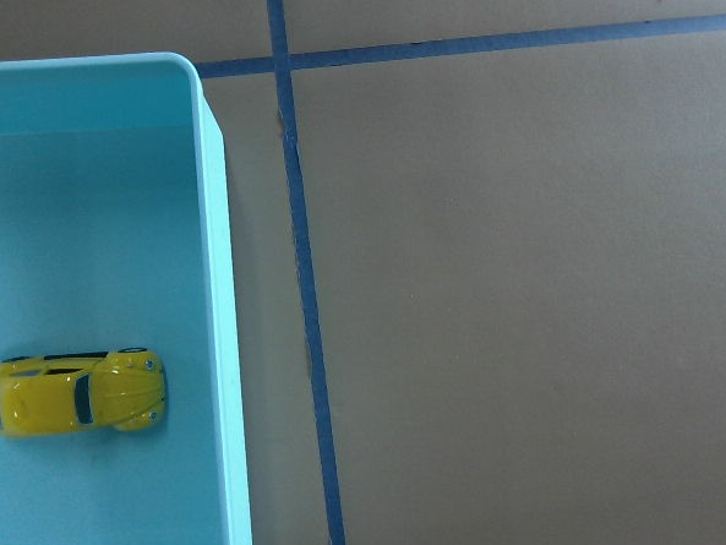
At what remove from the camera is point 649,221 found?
38.3 cm

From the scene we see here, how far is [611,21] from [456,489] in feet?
1.096

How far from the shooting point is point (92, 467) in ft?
1.223

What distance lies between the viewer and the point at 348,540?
0.382 metres

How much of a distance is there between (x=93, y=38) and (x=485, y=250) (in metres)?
0.289

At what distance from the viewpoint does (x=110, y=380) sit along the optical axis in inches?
13.57

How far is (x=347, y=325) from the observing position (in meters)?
0.377

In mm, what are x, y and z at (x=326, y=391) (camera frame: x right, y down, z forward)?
(-24, 79, 378)

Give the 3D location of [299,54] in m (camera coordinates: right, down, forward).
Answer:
(-0.042, -0.143, 0.369)

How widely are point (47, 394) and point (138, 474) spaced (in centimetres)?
8.2

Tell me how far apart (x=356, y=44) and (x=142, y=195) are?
17.0cm

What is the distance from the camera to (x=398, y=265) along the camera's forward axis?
0.377 m

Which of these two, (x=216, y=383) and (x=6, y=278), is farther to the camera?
(x=6, y=278)

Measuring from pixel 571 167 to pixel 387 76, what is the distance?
0.138 m

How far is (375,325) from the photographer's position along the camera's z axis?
378 millimetres

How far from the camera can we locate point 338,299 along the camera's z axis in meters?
0.376

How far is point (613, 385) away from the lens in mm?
387

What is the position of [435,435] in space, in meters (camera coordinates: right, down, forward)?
(0.049, 0.110, 0.382)

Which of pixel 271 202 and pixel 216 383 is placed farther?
pixel 271 202

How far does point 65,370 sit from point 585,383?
1.098ft
